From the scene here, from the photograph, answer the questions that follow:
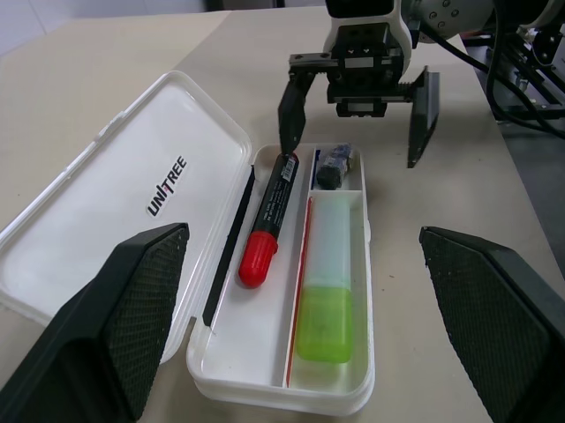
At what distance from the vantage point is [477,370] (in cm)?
7.4

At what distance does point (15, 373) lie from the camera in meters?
0.05

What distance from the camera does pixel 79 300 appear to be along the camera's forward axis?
63mm

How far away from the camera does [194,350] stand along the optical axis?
172 millimetres

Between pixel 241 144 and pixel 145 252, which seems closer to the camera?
pixel 145 252

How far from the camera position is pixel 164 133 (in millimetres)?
233

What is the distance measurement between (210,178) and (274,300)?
10.1 cm

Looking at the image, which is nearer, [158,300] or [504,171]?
[158,300]

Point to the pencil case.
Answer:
[132,230]

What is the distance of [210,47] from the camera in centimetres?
53.1

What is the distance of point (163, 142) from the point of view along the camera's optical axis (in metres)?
0.23

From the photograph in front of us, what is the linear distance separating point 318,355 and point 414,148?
0.435 ft

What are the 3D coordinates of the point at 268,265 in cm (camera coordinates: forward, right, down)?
(21.5, -0.8, 3.2)

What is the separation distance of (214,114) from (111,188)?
126mm

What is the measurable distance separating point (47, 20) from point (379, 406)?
895mm

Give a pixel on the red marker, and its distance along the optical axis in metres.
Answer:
(269,221), 0.231 metres

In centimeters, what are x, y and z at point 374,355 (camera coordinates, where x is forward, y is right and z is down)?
(17.9, 4.8, 7.4)

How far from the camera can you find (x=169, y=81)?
258 mm

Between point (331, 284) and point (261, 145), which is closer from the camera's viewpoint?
point (331, 284)

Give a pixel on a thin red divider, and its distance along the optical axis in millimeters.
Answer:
(299, 281), 201 millimeters
